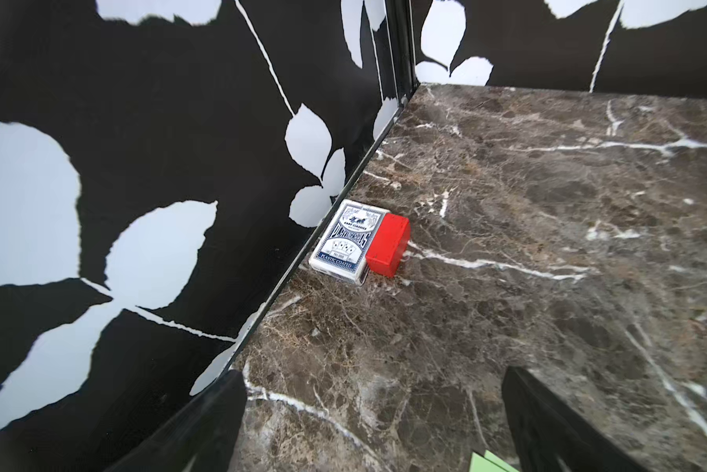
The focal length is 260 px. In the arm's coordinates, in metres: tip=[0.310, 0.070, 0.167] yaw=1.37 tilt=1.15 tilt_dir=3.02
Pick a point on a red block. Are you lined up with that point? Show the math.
Red block: at (388, 245)
Where the gripper would land if it went straight down: (408, 420)
Error right in the image ≈ -0.005 m
Error up in the image ≈ 0.142 m
Image right, in the arm's axes = (cos(yaw), sin(yaw)) = (cos(1.37), sin(1.37)) = (0.199, 0.980)
Image up, in the arm's axes = (-sin(yaw), cos(yaw)) = (-0.980, 0.199)
Move = error right · image right + error up · image up = -0.005 · (0.199, 0.980) + 0.142 · (-0.980, 0.199) = (-0.140, 0.023) m
Target = tip + move = (0.310, 0.070) + (-0.140, 0.023) = (0.170, 0.093) m
Length of the move = √((-0.140)² + 0.023²) = 0.142 m
Lined up (within 0.02 m)? 0.142 ≥ 0.02, so no
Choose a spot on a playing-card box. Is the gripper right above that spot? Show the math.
Playing-card box: at (347, 241)
Where the gripper would land if it went straight down: (408, 420)
Error right in the image ≈ -0.053 m
Error up in the image ≈ 0.160 m
Image right, in the arm's axes = (cos(yaw), sin(yaw)) = (cos(1.37), sin(1.37)) = (0.199, 0.980)
Image up, in the arm's axes = (-sin(yaw), cos(yaw)) = (-0.980, 0.199)
Move = error right · image right + error up · image up = -0.053 · (0.199, 0.980) + 0.160 · (-0.980, 0.199) = (-0.167, -0.020) m
Target = tip + move = (0.310, 0.070) + (-0.167, -0.020) = (0.143, 0.050) m
Length of the move = √((-0.167)² + (-0.020)²) = 0.168 m
Lined up (within 0.02 m)? 0.168 ≥ 0.02, so no
